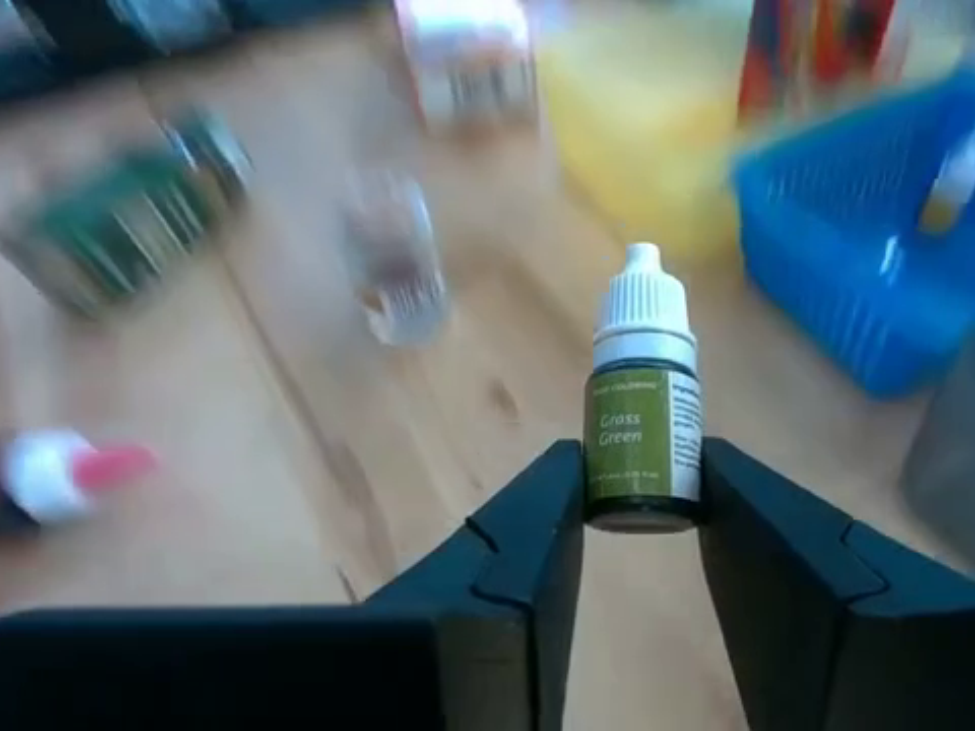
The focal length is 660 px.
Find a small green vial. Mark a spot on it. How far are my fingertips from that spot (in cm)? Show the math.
Where the fingertips would meet: pixel (652, 474), depth ≈ 10.9 cm
Small green vial: pixel (638, 435), depth ≈ 9.4 cm
Forward = object depth - fingertip depth = 9.4 - 10.9 = -1.5 cm
Right of the fingertips ≈ -0.3 cm
Down from the fingertips ≈ -0.8 cm
Straight-line distance = √(forward² + right² + down²) = √((-1.5)² + (-0.3)² + (-0.8)²) = 1.7 cm
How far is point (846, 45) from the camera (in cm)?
31.8
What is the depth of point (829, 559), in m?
0.066
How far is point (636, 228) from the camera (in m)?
0.315
